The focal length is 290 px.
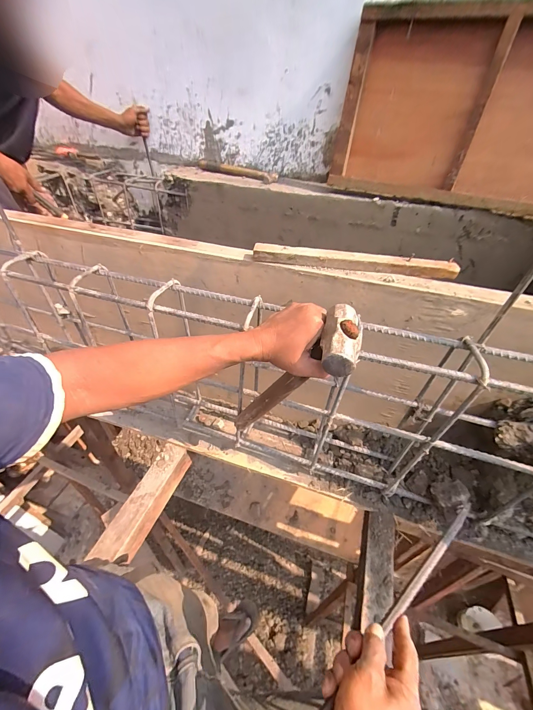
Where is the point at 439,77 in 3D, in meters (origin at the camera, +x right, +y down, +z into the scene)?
(0.445, -0.715, 0.741)

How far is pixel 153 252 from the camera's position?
0.57 metres

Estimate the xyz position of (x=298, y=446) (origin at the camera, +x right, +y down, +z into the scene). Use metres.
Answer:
(0.076, 0.219, 0.687)

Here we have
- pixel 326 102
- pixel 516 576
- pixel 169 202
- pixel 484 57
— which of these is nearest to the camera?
pixel 484 57

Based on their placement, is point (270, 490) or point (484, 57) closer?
point (484, 57)

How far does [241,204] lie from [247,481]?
1464mm

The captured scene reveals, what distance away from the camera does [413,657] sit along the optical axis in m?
0.31

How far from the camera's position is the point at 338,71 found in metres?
0.84

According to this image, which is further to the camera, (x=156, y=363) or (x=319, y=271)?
(x=319, y=271)

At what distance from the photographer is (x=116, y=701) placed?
9.87 inches

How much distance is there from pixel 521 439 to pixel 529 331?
17.4 centimetres

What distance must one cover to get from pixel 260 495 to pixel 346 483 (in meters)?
1.16

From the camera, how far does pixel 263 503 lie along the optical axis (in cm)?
159.7

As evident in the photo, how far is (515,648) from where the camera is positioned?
1225 mm

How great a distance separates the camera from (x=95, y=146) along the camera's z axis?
129.3 centimetres

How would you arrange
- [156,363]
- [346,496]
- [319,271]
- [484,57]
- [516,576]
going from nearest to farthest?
[156,363] → [319,271] → [346,496] → [484,57] → [516,576]

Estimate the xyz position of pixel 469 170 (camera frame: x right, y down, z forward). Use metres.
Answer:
(0.551, -0.500, 0.782)

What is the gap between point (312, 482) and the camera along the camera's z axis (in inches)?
24.59

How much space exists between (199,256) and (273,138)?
753mm

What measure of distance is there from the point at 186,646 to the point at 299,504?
1323 mm

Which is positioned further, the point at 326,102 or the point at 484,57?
the point at 326,102

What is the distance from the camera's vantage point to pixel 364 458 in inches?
25.10

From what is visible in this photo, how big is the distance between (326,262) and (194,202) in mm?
836
